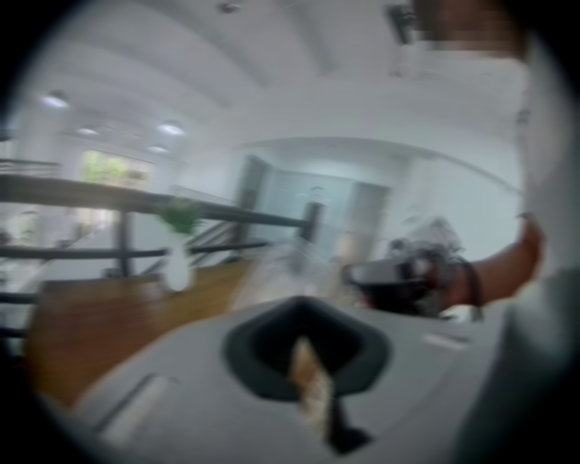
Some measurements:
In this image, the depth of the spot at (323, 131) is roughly 171 cm.
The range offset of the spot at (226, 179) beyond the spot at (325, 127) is 154 cm.
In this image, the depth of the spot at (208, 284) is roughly 48 cm.
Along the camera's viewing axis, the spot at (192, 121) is 356 cm out.
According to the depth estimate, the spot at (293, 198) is 436 cm from the camera.
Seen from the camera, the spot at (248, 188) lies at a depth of 391 cm.
